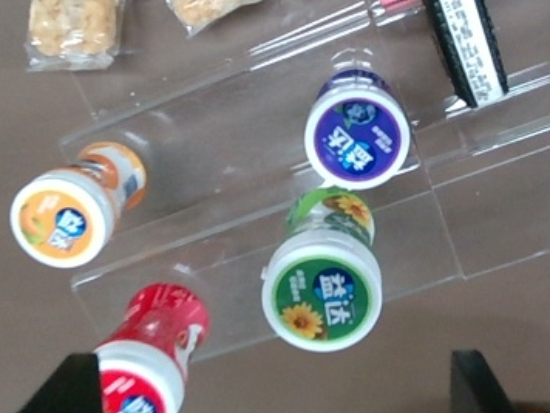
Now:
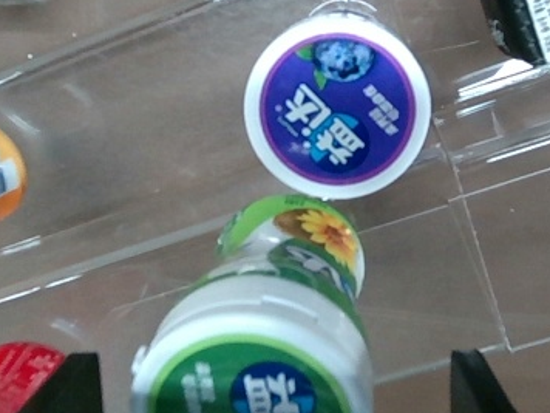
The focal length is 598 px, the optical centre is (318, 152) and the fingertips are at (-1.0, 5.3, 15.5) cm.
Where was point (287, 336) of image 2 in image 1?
[340, 255]
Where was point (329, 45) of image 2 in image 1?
[352, 105]
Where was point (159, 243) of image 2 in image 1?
[244, 220]
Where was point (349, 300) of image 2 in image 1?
[368, 244]
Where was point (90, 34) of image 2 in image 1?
[181, 81]
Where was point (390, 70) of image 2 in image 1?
[386, 117]
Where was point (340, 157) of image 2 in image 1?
[359, 165]
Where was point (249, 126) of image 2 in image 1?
[308, 150]
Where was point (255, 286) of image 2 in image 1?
[321, 234]
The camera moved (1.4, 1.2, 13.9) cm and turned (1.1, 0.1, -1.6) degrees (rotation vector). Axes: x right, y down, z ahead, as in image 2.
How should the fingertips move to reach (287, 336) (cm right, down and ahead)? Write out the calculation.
Match in image 1: (340, 255)
Lens distortion: small
Corrected for the turn = (340, 255) rotated by (-1.1, -0.1, 1.6) degrees = (336, 267)
Shift in y = 267 - 336 = -69 px
Pixels from centre = 267 - 152 = 115 px
Depth = (focal length * move down - pixels from centre * move ahead) / shift = (598 * 1.2 - 115 * 13.9) / (-69) = (717.6 - 1598.5) / (-69) = -880.9 / (-69) = 12.8 cm
Right of the camera = (x - centre x) * depth / focal length = (287 - 318) * 12.8 / 598 = -0.7 cm
Down from the camera = (y - centre y) * depth / focal length = (336 - 152) * 12.8 / 598 = 3.9 cm
Offset = (right, down, depth) - fingertips = (-0.7, 3.9, 12.8) - (-1.0, 5.3, 15.5) = (0.3, -1.4, -2.7) cm
Between the fingers? maybe
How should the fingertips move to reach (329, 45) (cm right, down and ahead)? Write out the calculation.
Match in image 1: (352, 105)
Lens distortion: small
Corrected for the turn = (352, 105) rotated by (-1.1, -0.1, 1.6) degrees = (352, 117)
Shift in y = 117 - 45 = 72 px
Pixels from centre = 117 - 152 = -35 px
Depth = (focal length * move down - pixels from centre * move ahead) / shift = (598 * 1.2 - (-35) * 13.9) / 72 = (717.6 - (-486.5)) / 72 = 1204.1 / 72 = 16.7 cm
Right of the camera = (x - centre x) * depth / focal length = (329 - 318) * 16.7 / 598 = 0.3 cm
Down from the camera = (y - centre y) * depth / focal length = (45 - 152) * 16.7 / 598 = -3.0 cm
Offset = (right, down, depth) - fingertips = (0.3, -3.0, 16.7) - (-1.0, 5.3, 15.5) = (1.3, -8.3, 1.2) cm
Between the fingers? no
